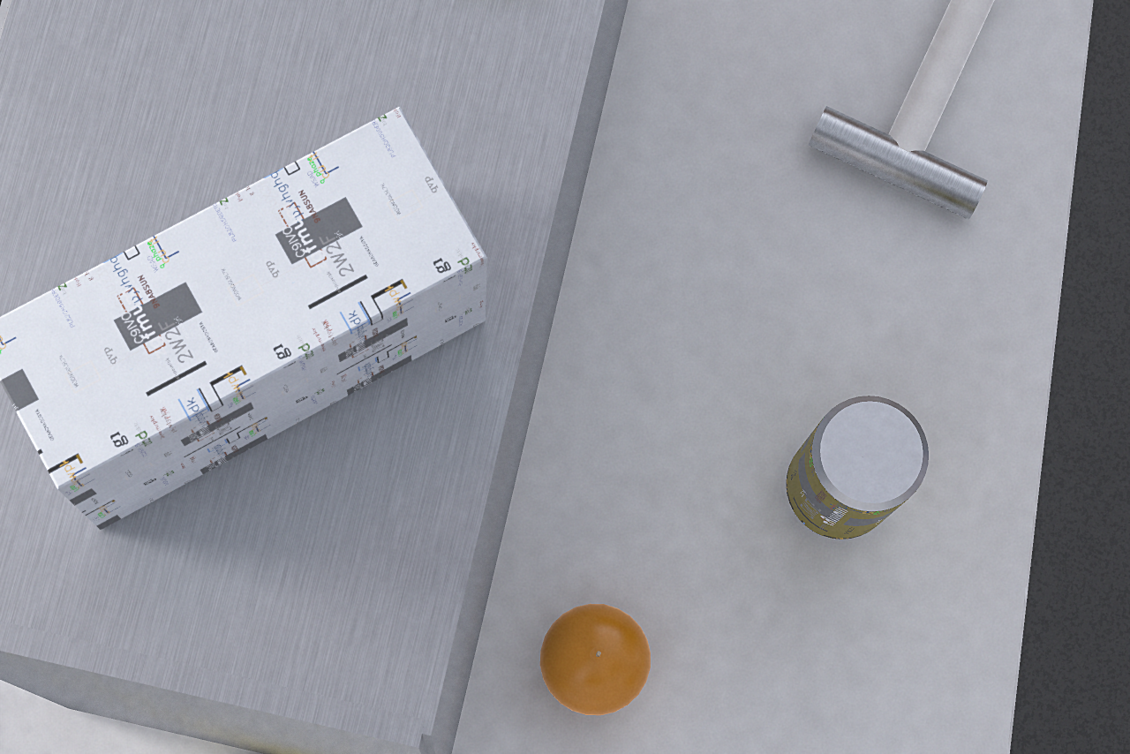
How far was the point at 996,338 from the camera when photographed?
4.907 ft

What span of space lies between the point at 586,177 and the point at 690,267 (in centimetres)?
8.6

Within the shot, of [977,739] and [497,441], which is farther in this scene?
[977,739]

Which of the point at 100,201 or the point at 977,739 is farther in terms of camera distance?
the point at 977,739

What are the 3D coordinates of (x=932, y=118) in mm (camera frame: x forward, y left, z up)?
(1499, -228, 160)

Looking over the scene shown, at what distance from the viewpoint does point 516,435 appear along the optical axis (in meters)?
1.20

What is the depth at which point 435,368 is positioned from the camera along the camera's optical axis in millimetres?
953

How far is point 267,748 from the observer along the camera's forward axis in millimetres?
1317

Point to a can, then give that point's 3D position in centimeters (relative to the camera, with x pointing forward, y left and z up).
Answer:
(857, 467), at (135.1, -16.4, -5.1)

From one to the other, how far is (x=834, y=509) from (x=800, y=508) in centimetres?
6.6

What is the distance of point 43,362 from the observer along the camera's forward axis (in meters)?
0.84

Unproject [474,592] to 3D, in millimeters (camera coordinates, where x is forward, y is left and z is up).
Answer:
(1089, 41, -97)

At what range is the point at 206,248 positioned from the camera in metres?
0.85

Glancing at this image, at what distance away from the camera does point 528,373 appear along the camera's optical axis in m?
1.15

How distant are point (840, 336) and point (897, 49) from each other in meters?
0.19

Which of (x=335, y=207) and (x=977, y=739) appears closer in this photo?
(x=335, y=207)

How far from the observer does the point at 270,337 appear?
33.46 inches

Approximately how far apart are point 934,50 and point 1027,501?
287 millimetres
